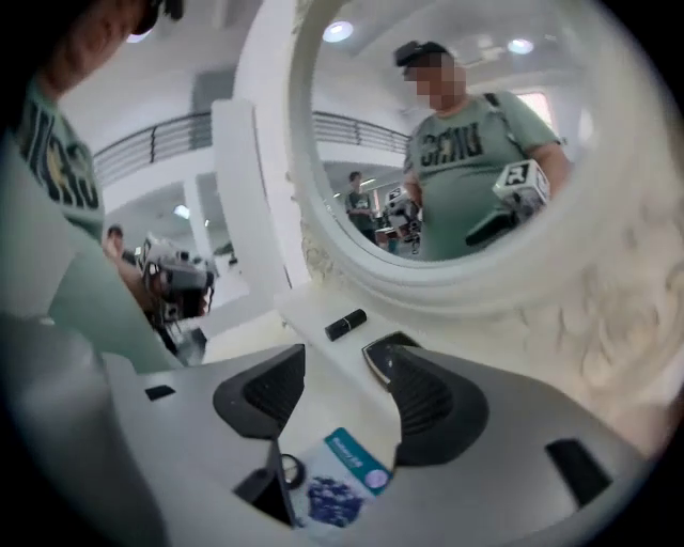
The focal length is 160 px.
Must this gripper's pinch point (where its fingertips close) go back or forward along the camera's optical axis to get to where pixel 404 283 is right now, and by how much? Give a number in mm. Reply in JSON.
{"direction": "forward", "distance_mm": 86}

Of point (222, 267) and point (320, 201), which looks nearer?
point (320, 201)

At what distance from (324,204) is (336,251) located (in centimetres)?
11.6

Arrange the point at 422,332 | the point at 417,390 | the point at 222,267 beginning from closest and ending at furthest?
the point at 417,390
the point at 422,332
the point at 222,267

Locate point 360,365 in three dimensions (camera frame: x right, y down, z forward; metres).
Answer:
(0.020, 0.126, 0.193)

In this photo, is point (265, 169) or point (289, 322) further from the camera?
point (265, 169)

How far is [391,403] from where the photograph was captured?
0.135 m

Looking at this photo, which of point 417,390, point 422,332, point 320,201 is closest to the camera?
point 417,390

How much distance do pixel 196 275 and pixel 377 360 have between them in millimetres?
279

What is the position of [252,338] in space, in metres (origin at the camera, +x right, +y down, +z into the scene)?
(-0.287, 0.212, 0.439)

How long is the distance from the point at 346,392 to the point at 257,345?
30.2 centimetres

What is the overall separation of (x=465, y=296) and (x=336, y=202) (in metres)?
0.305

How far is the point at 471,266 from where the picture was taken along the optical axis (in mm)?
129

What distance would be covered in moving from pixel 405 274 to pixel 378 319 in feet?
0.368

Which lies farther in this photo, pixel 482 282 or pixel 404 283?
pixel 404 283

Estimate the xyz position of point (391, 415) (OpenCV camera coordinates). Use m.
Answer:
(0.046, 0.144, 0.124)

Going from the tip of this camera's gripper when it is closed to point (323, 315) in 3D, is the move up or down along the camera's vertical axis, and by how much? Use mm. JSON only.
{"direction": "down", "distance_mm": 42}

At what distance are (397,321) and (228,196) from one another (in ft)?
3.344

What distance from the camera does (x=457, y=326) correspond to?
6.38 inches

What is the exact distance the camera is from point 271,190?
78.2 cm

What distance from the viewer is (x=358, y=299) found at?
324mm

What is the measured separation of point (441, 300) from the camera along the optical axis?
155 mm

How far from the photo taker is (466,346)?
0.159m

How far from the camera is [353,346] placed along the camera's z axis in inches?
9.03

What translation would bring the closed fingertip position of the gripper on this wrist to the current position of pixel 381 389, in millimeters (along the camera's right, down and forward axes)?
(47, 81, 48)

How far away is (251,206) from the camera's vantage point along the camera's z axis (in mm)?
822

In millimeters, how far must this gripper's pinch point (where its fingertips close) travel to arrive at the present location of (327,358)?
143
